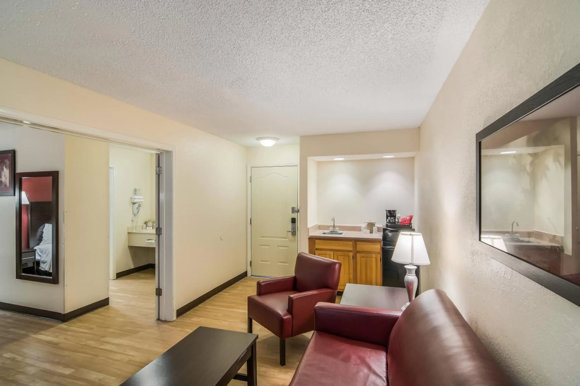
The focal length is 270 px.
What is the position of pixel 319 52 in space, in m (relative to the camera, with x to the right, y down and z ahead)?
(0.19, -0.91, 1.76)

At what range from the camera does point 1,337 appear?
2.83 meters

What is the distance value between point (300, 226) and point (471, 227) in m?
2.76

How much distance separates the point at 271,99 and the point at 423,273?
2786 mm

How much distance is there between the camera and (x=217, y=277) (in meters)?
4.20

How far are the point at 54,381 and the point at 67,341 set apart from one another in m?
0.71

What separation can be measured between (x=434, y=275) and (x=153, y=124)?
3.34 metres

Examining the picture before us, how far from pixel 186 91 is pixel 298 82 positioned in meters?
1.00

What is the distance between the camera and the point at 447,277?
2047mm

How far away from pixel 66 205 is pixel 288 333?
10.3ft

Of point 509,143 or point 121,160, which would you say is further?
point 121,160

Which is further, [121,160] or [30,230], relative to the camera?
[121,160]

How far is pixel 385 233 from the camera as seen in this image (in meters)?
3.85

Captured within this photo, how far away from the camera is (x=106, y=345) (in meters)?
2.71

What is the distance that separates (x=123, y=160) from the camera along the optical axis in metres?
5.21

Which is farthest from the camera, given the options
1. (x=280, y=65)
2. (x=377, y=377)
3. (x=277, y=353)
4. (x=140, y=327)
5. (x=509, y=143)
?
(x=140, y=327)

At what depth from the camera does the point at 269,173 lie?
5.00 m

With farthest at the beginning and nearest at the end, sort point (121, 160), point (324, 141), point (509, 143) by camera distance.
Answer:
point (121, 160), point (324, 141), point (509, 143)

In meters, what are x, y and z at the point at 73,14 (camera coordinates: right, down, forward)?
(-1.11, -0.92, 1.40)

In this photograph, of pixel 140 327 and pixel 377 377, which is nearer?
pixel 377 377

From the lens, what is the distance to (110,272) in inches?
198

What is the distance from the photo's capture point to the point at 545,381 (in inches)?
32.7

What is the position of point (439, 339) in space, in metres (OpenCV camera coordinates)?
(0.66, 0.64, 1.20)
